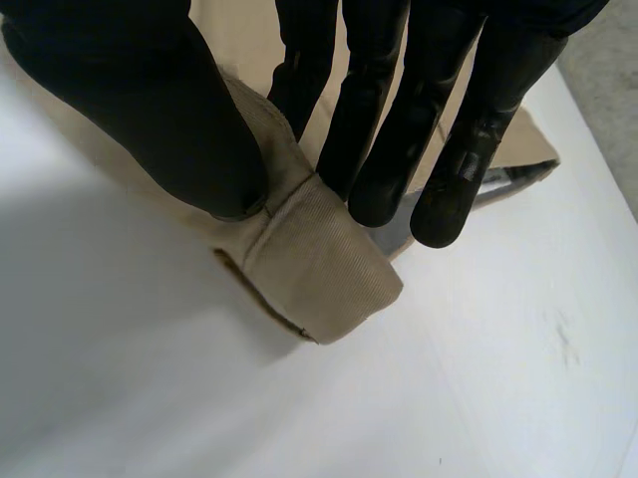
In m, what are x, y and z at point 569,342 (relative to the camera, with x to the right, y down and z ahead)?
(0.214, 0.090, 0.327)

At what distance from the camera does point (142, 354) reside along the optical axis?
0.462ft

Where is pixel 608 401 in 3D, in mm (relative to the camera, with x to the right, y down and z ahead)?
(252, 143, 334)

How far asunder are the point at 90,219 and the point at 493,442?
0.820ft

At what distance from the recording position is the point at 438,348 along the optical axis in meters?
0.23

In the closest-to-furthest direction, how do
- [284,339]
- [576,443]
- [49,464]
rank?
[49,464] < [284,339] < [576,443]

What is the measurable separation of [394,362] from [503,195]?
0.671 feet

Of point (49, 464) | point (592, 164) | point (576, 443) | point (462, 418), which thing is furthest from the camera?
point (592, 164)

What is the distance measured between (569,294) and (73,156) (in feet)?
1.29

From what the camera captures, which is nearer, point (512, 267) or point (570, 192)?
point (512, 267)

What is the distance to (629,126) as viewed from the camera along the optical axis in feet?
1.84

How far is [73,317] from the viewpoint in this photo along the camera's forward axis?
13.2 centimetres

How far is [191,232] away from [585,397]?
335mm

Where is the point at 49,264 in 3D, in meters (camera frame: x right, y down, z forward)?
(-0.091, 0.010, 0.133)

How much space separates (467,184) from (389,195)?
0.02 m

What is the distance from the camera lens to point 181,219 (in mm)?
160

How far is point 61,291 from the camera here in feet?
0.43

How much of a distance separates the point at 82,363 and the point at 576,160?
56.9 centimetres

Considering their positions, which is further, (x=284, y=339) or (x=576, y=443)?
(x=576, y=443)

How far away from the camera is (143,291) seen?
0.15 m

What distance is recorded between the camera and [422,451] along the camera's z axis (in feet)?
0.66

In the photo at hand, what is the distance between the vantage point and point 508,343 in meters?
0.28
